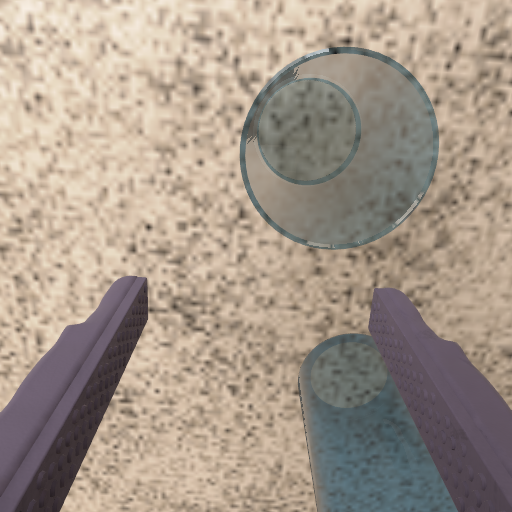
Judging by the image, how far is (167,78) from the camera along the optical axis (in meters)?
0.246

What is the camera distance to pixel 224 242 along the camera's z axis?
0.277 metres

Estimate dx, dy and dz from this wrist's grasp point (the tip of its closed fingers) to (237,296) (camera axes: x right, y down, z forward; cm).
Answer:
(-1.3, 0.8, 12.2)

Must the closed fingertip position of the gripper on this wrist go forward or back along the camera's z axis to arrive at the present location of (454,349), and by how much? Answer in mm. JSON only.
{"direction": "back", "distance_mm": 42}

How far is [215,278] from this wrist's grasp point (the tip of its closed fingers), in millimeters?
121

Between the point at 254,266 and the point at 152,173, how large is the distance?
0.082 meters

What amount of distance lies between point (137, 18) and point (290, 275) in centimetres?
16.5

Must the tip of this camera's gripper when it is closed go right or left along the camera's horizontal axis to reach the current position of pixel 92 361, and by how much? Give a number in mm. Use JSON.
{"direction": "left", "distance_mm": 41}

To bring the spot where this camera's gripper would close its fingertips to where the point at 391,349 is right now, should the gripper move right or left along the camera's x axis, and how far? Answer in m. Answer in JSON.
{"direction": "right", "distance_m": 0.041}

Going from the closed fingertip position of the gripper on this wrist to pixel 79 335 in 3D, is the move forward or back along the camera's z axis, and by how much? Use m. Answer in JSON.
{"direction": "back", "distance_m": 0.046}

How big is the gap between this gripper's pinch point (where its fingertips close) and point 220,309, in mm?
128

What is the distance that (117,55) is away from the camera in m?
0.242

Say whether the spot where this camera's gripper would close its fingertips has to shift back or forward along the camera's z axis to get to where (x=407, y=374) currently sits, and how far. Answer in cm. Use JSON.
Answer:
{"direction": "back", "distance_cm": 4.0}

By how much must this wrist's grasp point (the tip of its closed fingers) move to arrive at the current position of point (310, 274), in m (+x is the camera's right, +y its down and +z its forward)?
(0.032, -0.006, 0.117)

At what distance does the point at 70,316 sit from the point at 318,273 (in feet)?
0.524

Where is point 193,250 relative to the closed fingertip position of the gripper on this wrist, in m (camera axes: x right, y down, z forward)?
(-0.039, -0.021, 0.111)

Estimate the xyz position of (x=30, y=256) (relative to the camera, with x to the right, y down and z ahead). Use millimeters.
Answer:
(-137, 0, 279)

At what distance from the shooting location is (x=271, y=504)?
0.347 metres

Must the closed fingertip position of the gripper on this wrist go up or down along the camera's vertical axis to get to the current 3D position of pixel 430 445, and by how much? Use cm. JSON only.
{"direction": "down", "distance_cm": 2.8}

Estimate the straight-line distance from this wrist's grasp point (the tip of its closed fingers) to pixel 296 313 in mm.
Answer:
130
